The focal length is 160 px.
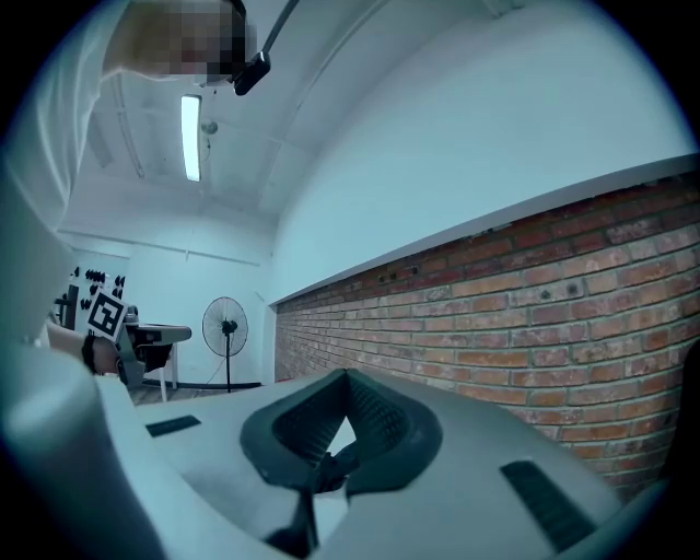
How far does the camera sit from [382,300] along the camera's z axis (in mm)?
800

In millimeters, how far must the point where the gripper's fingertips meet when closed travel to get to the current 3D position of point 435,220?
528

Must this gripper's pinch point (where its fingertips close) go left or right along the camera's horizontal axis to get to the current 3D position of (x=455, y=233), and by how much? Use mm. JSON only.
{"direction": "right", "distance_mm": 342}

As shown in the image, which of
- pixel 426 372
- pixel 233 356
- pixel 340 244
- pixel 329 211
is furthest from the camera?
pixel 233 356

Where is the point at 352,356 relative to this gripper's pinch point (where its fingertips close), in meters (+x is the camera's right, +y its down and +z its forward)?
(0.024, 0.369, 0.790)

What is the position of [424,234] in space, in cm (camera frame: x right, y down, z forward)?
(24.6, -15.6, 50.4)

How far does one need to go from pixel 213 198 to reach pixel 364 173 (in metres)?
2.91

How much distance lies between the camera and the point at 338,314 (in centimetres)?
108.4

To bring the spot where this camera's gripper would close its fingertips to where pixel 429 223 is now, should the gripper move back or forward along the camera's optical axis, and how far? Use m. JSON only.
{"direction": "forward", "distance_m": 0.388}

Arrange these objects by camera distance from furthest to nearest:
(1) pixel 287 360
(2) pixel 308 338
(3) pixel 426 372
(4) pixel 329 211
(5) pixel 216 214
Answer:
(5) pixel 216 214 → (1) pixel 287 360 → (2) pixel 308 338 → (4) pixel 329 211 → (3) pixel 426 372

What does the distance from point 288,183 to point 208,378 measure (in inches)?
120.51

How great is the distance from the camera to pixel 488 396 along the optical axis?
358 millimetres

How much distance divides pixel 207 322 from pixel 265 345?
35.49 inches

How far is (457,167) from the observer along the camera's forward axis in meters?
0.42

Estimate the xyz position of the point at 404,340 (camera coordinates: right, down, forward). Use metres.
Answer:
(0.229, 0.248, 0.659)

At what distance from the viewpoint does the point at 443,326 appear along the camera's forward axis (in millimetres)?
539

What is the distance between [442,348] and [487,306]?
21.0cm

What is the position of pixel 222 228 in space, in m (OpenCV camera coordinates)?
(-2.081, -0.885, 2.250)

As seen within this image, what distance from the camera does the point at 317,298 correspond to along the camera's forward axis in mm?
1372

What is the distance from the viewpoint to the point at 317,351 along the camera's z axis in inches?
48.38

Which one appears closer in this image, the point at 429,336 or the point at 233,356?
the point at 429,336

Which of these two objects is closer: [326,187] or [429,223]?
[429,223]

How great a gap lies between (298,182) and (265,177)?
0.49 metres

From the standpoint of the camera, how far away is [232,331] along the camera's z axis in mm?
1813

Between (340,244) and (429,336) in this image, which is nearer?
(429,336)

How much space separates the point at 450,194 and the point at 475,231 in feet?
0.46

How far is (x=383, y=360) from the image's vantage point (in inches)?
28.48
